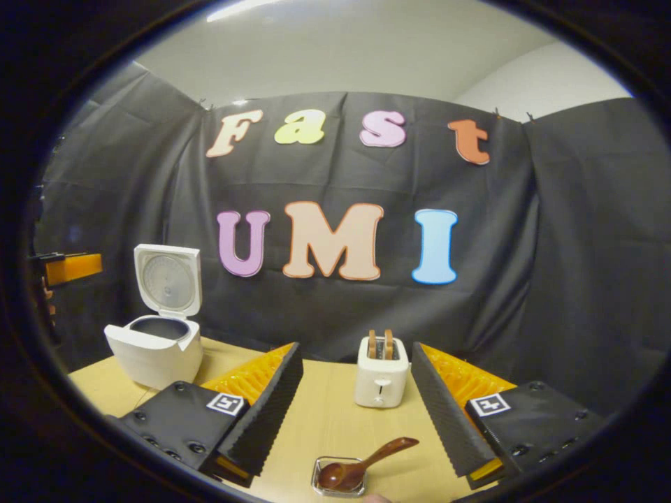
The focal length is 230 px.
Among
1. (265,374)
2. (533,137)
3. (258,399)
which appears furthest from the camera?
(533,137)

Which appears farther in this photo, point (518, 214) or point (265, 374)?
point (518, 214)

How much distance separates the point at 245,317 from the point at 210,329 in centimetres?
23.2

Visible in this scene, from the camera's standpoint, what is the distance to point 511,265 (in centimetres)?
68.4

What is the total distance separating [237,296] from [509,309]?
1117 millimetres

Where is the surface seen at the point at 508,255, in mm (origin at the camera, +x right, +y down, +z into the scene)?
(674, 13, 696)

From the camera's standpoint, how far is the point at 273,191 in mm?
847

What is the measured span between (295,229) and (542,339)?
1.082 metres

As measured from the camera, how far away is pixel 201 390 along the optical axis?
7.0 cm

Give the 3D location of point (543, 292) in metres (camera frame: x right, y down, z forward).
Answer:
(0.791, 0.177, 0.576)

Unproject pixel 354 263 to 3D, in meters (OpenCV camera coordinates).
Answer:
(0.066, 0.047, 0.810)

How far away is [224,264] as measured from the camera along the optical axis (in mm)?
865

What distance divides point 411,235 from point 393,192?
20.1 cm

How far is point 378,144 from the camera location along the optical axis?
0.854m

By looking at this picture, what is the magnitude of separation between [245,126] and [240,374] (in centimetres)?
116.2

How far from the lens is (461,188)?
2.559 feet

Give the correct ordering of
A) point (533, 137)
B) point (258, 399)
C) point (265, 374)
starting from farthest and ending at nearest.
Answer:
point (533, 137)
point (265, 374)
point (258, 399)

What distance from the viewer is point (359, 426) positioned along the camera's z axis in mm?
375

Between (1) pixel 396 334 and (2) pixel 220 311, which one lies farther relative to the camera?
(2) pixel 220 311

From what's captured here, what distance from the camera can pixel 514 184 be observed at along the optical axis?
0.719 meters

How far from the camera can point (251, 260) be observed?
861mm

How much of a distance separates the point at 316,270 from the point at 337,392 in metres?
0.489

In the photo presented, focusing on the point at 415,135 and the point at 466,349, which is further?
the point at 415,135
